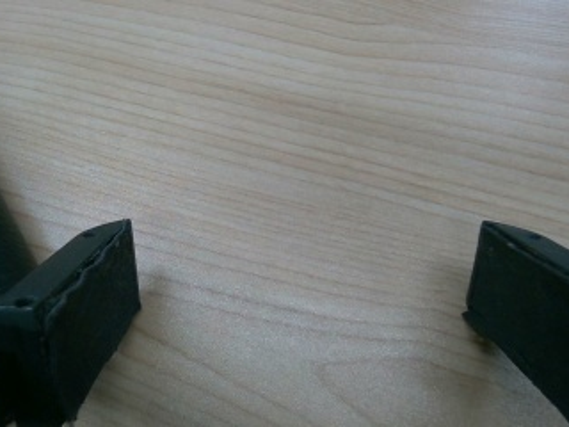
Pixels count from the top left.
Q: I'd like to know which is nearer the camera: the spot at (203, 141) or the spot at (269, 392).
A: The spot at (269, 392)
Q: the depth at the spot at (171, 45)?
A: 14.2 centimetres
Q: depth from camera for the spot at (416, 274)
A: 10.3 centimetres
